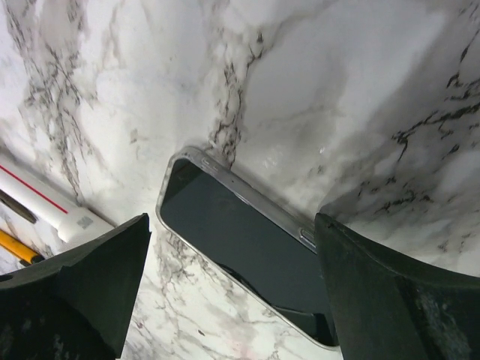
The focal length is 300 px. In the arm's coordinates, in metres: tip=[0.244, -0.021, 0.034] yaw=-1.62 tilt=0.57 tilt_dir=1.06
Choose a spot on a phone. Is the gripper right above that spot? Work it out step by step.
Phone: at (256, 241)
Where the gripper would land: (246, 203)
Offset right in the picture ~ 0.007 m
Offset up in the picture ~ -0.027 m
Picture right, in the arm's axes = (cos(yaw), sin(yaw)) = (cos(-1.62), sin(-1.62)) = (-0.049, -0.999)
Picture up, in the arm's axes = (-sin(yaw), cos(yaw)) = (0.999, -0.049)
Move = offset right * picture right + offset up * picture up = 0.007 * (-0.049, -0.999) + (-0.027) * (0.999, -0.049) = (-0.027, -0.006) m
New position = tip + move = (0.244, -0.021) + (-0.027, -0.006) = (0.217, -0.027) m
Distance to move = sqrt((-0.027)**2 + (-0.006)**2) = 0.028 m
Lined up (within 0.02 m)? 0.028 >= 0.02, so no
